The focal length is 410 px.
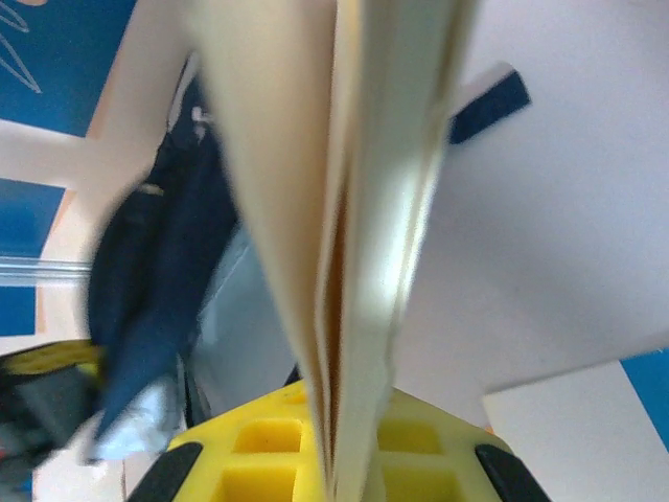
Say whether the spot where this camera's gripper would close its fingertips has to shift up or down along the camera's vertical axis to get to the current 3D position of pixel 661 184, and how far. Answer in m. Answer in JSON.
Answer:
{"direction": "up", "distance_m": 0.065}

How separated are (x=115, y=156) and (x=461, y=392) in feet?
1.892

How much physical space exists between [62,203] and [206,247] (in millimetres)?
525

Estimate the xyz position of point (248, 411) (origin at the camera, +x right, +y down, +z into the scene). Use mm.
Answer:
(-15, 29, 74)

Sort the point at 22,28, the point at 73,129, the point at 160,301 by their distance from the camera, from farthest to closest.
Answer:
the point at 73,129
the point at 22,28
the point at 160,301

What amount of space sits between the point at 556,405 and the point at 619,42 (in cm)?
19.0

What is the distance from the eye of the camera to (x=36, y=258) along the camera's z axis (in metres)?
0.796

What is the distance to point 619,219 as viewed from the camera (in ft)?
0.661

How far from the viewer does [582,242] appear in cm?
21.2

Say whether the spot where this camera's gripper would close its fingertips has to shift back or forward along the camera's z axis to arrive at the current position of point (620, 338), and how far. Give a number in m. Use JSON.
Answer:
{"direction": "forward", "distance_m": 0.103}

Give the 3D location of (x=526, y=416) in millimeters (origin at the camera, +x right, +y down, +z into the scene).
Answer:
(107, 92, 226)

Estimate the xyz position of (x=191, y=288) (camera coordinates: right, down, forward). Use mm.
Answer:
(-94, 25, 275)

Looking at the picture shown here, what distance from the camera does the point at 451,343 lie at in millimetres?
265

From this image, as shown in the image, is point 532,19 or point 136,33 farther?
point 136,33

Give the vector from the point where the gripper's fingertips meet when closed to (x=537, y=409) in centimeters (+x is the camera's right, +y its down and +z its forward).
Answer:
(11.0, 5.3, 12.8)

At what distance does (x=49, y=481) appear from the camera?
2.254 feet

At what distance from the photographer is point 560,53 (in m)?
0.228

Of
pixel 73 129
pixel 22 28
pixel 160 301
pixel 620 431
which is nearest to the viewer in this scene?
pixel 620 431

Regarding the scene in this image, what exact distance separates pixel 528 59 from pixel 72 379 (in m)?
0.345

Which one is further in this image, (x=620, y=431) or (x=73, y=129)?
(x=73, y=129)

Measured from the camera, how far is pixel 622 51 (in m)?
0.206

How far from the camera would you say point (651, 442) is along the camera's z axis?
18.5 cm

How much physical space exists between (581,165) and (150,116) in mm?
524

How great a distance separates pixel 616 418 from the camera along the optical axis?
0.641 feet

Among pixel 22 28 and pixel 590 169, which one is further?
pixel 22 28

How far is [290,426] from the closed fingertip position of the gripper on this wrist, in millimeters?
24

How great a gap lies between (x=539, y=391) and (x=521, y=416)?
0.019 metres
